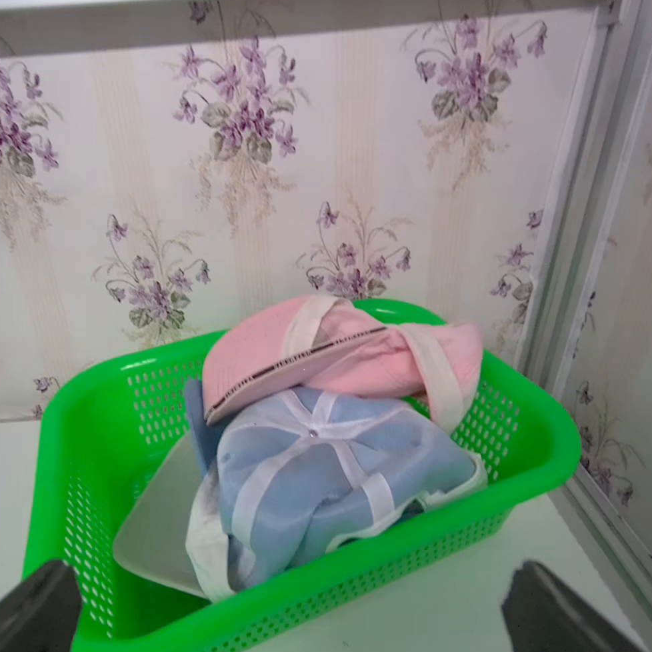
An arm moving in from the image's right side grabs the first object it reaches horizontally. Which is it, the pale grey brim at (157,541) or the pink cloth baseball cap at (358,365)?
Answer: the pink cloth baseball cap
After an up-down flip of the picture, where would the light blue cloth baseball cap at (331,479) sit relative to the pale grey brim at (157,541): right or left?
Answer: right
